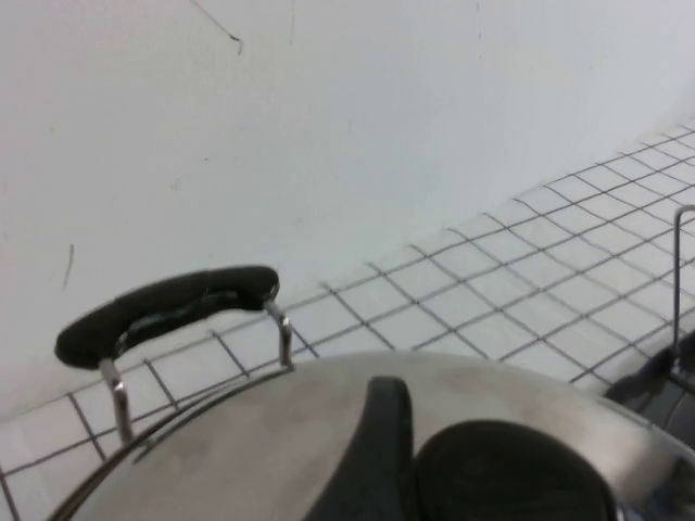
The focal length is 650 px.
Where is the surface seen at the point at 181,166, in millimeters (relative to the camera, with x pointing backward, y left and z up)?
(-427, 105, 67)

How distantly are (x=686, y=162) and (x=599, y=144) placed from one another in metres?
0.184

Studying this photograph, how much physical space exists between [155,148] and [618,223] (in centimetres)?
50.1

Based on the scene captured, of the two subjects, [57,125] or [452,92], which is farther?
[452,92]

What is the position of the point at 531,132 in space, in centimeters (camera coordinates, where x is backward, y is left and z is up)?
(-65.4, -18.7, 13.6)

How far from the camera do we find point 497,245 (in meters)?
0.633

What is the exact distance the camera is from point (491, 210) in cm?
69.0

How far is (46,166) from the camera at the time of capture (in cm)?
36.6

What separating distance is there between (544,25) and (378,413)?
562 mm

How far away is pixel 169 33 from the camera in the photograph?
0.374 metres

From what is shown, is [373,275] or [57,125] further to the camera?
[373,275]

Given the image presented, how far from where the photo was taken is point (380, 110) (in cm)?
51.4

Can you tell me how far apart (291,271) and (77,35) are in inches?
10.05

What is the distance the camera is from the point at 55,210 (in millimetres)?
382

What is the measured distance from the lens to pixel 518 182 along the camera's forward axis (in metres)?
0.689

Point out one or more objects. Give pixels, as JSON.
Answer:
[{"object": "knob", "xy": [510, 478]}, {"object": "lid", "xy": [250, 445]}]

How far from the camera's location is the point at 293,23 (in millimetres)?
421

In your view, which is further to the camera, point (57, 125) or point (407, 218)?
point (407, 218)
